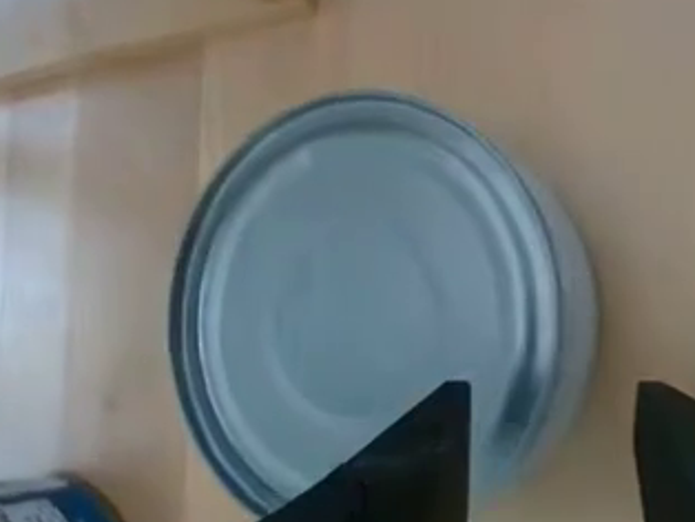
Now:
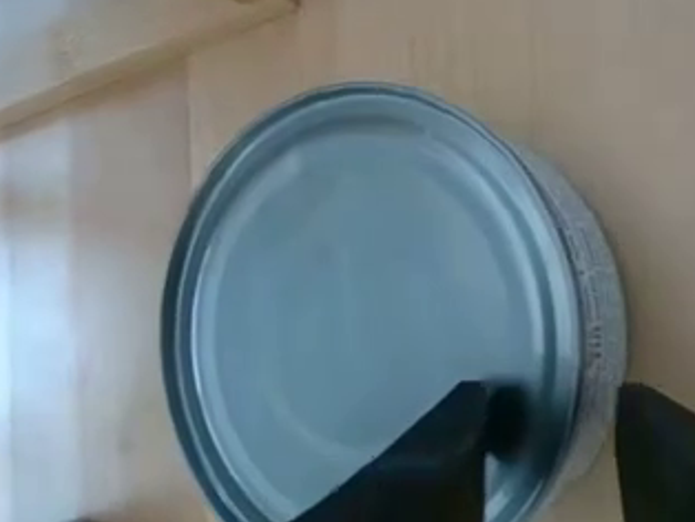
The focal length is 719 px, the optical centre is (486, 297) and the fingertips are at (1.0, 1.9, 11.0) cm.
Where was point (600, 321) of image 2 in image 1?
[576, 323]
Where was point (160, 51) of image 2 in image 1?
[178, 37]
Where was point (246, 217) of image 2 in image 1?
[259, 202]
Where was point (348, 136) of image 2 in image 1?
[359, 136]
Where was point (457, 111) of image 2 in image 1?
[464, 125]
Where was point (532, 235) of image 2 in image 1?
[523, 242]
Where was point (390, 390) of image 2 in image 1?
[381, 369]
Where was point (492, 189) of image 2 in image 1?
[490, 196]
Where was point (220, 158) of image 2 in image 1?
[239, 147]
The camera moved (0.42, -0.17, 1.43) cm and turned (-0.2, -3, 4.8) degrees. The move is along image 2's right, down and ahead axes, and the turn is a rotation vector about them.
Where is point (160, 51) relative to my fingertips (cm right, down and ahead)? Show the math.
Same point in image 1: (178, 37)
Lens distortion: small
With the camera's turn undone = (178, 37) rotated by (0.2, 3, -4.8) degrees = (201, 64)
Shift in x = 201 - 160 = 41 px
Pixels from centre = 201 - 486 = -285 px
Depth = (focal length × move right - pixels from centre × move ahead) / shift = (719 × 0.42 - (-285) × 1.43) / 41 = (301.98 - (-407.55)) / 41 = 709.53 / 41 = 17.3 cm
Right of the camera = (x - centre x) × depth / focal length = (160 - 486) × 17.3 / 719 = -7.8 cm
Down from the camera = (y - centre y) × depth / focal length = (51 - 297) × 17.3 / 719 = -5.9 cm
Offset = (right, down, depth) - fingertips = (-7.8, -5.9, 17.3) - (1.0, 1.9, 11.0) = (-8.8, -7.8, 6.3) cm
Is that point where the fingertips would close? no
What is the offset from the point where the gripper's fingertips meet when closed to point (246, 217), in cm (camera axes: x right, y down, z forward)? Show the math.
Same point in image 1: (259, 202)
Lens distortion: small
With the camera's turn undone = (259, 202) rotated by (0.2, 3, -4.8) degrees = (293, 218)
Shift in x = 293 - 246 = 47 px
Pixels from centre = 293 - 486 = -193 px
Depth = (focal length × move right - pixels from centre × move ahead) / shift = (719 × 0.42 - (-193) × 1.43) / 47 = (301.98 - (-275.99)) / 47 = 577.97 / 47 = 12.3 cm
Right of the camera = (x - centre x) × depth / focal length = (246 - 486) × 12.3 / 719 = -4.1 cm
Down from the camera = (y - centre y) × depth / focal length = (217 - 297) × 12.3 / 719 = -1.4 cm
Offset = (right, down, depth) - fingertips = (-4.1, -1.4, 12.3) - (1.0, 1.9, 11.0) = (-5.1, -3.3, 1.3) cm
Is that point where the fingertips would close? no
